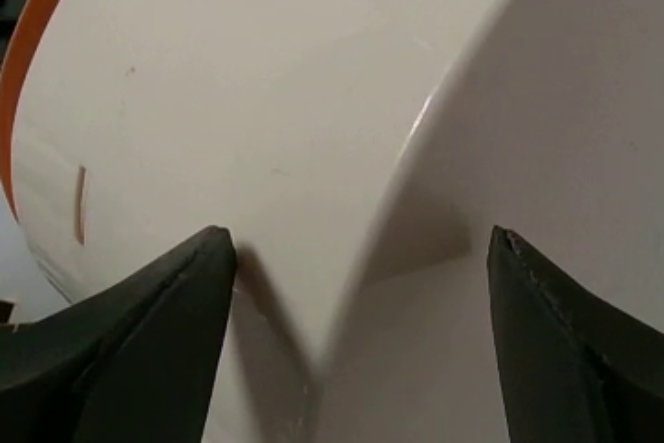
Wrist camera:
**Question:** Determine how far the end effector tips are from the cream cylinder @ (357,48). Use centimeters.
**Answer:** Looks like 4.0 cm.

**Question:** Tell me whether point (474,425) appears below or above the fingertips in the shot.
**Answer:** Point (474,425) appears below the fingertips in the shot.

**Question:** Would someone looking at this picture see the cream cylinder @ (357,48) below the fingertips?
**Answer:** No.

